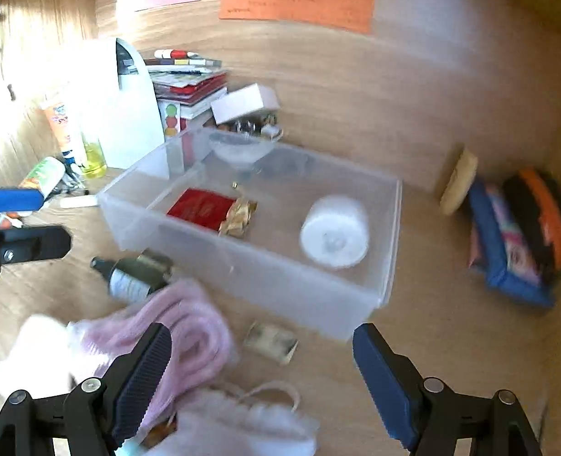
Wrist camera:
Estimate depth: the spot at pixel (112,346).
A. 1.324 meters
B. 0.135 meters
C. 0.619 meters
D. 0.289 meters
B
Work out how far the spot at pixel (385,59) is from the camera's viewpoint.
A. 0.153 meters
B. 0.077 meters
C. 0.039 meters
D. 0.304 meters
D
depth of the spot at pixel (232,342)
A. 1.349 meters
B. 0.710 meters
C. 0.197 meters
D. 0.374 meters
C
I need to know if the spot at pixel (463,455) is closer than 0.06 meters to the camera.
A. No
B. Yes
A
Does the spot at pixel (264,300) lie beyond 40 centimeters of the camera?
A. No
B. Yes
A
